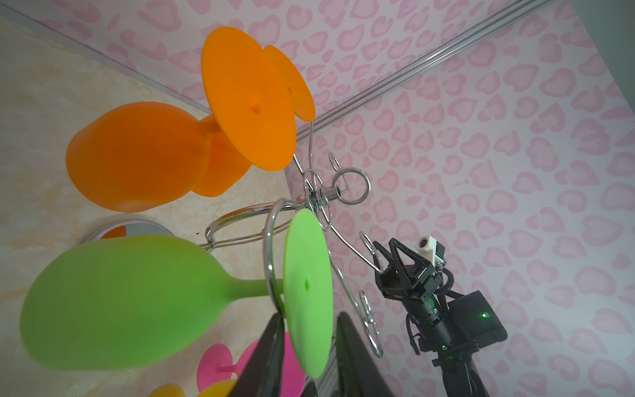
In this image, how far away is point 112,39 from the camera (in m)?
0.403

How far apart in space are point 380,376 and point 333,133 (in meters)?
0.853

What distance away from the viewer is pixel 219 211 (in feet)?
1.714

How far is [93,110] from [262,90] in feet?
1.300

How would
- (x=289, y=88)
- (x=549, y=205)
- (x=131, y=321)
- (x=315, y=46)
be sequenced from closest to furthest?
(x=131, y=321)
(x=289, y=88)
(x=315, y=46)
(x=549, y=205)

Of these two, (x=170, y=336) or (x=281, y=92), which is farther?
(x=281, y=92)

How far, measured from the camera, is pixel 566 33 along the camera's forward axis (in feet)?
1.935

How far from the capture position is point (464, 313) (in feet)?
1.250

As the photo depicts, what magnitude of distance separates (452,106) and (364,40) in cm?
34.7

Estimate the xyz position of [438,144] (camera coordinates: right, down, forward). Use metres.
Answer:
(0.414, -0.163, 0.711)

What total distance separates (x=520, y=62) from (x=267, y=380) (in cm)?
92.8

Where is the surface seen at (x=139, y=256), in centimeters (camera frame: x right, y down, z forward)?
(-10.1, 3.2, 13.2)

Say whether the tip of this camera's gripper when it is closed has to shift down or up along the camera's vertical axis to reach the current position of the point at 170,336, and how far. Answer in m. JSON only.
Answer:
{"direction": "down", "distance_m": 0.021}

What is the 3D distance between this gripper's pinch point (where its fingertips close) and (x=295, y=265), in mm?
24

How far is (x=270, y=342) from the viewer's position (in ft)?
0.246

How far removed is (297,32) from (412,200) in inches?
22.24

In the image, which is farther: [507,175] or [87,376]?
[507,175]

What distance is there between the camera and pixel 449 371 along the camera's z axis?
1.202 ft

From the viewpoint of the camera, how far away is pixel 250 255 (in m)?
0.564

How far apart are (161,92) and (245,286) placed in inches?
20.96

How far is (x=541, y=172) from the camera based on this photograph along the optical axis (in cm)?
60.4

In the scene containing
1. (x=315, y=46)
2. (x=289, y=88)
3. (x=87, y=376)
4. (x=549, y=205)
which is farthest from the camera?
(x=549, y=205)

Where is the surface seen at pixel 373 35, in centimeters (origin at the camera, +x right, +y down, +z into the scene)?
(17.0, -40.0, 58.1)

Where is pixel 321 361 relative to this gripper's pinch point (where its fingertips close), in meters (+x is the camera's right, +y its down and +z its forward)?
(0.007, 0.022, 0.012)

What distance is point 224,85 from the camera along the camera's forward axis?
0.110m

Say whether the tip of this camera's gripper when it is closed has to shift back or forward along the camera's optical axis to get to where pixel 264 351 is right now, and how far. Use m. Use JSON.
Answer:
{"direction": "back", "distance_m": 0.023}

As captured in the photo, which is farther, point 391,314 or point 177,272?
point 391,314
